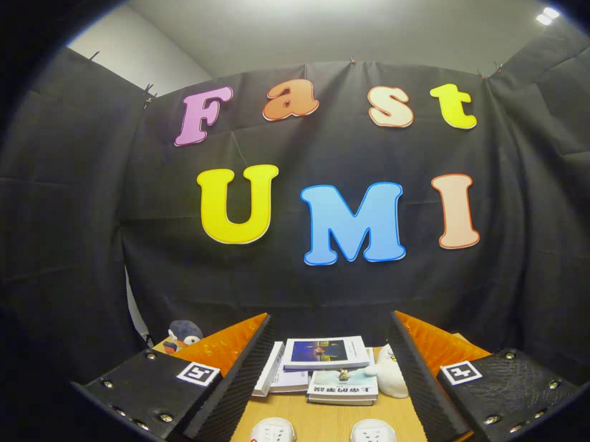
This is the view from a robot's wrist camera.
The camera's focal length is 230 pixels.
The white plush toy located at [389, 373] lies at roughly 40.8 centimetres from the camera.
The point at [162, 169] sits 102.2 centimetres from the camera.
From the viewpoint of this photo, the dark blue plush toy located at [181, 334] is 53.8 centimetres away.
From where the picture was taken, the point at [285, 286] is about 84.2 centimetres away.
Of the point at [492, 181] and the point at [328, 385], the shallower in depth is the point at [328, 385].
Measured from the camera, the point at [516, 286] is 54.5 centimetres away.
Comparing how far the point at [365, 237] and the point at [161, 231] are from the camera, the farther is the point at [161, 231].
